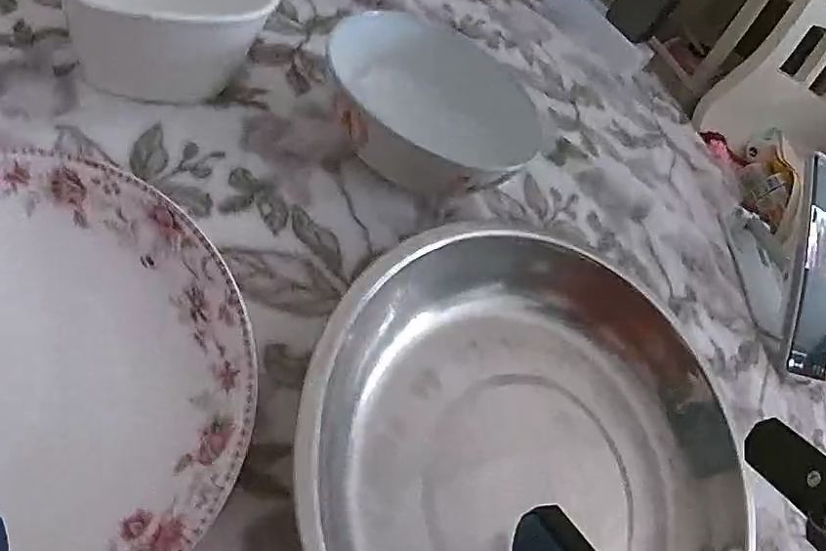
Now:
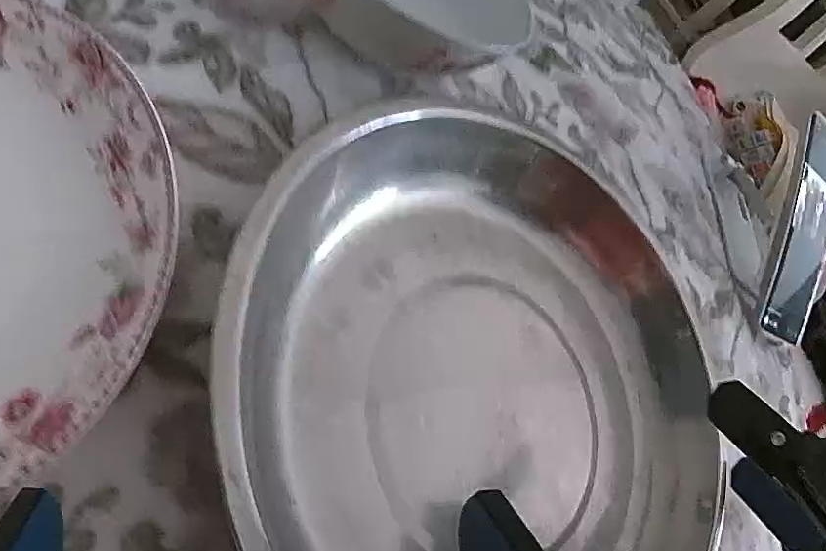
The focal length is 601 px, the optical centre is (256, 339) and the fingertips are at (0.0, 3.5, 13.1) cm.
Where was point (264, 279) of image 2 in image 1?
[331, 401]
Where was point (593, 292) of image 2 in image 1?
[620, 374]
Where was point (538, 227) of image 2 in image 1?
[565, 320]
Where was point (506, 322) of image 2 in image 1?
[542, 412]
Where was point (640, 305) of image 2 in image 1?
[664, 380]
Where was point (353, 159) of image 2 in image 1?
[399, 287]
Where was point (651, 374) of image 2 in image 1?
[678, 443]
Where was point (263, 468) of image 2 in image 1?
out of view
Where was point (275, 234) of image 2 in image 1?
[338, 363]
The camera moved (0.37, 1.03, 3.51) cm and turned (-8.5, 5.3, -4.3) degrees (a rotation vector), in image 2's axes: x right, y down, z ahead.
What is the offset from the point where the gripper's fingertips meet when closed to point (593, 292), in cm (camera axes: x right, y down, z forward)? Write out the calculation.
Same point in image 1: (620, 374)
Lens distortion: too large to triangulate
Depth ≈ 24.7 cm
Right of the camera ≈ 15.6 cm
Down from the camera ≈ -2.2 cm
From the fingertips = (right, down, depth) − fingertips = (15.6, -2.2, 24.7) − (0.0, 3.5, 13.1) = (15.6, -5.7, 11.6) cm
Is that point where the fingertips would close? no
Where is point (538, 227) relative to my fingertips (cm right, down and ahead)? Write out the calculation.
Same point in image 1: (565, 320)
Lens distortion: too large to triangulate
Depth ≈ 24.1 cm
Right of the camera ≈ 12.4 cm
Down from the camera ≈ -4.9 cm
From the fingertips = (right, down, depth) − fingertips = (12.4, -4.9, 24.1) − (0.0, 3.5, 13.1) = (12.4, -8.4, 11.0) cm
Is that point where the fingertips would close? no
